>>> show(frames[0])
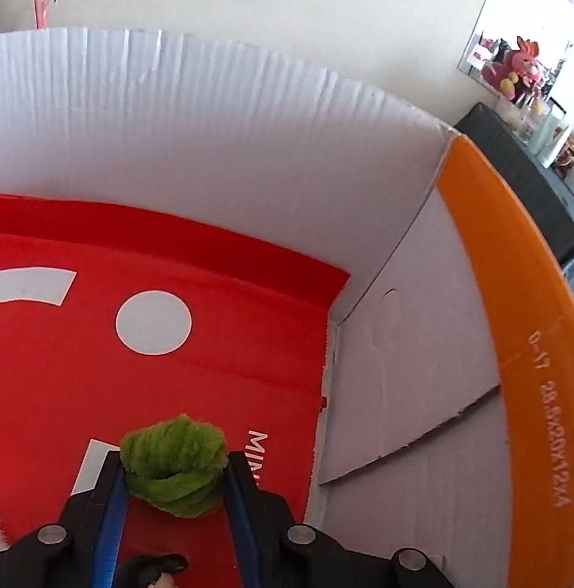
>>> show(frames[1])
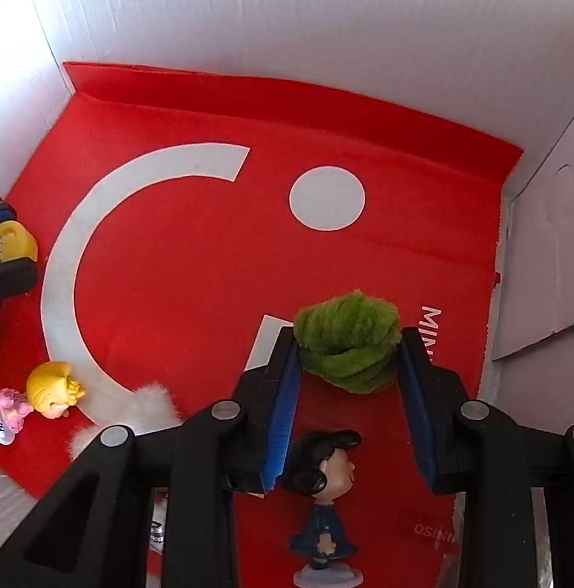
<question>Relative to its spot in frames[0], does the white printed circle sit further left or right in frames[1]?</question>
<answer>right</answer>
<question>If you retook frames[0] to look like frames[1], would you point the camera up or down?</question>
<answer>down</answer>
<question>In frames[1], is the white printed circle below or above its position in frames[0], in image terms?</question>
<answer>above</answer>
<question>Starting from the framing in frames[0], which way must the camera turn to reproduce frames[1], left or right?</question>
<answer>left</answer>
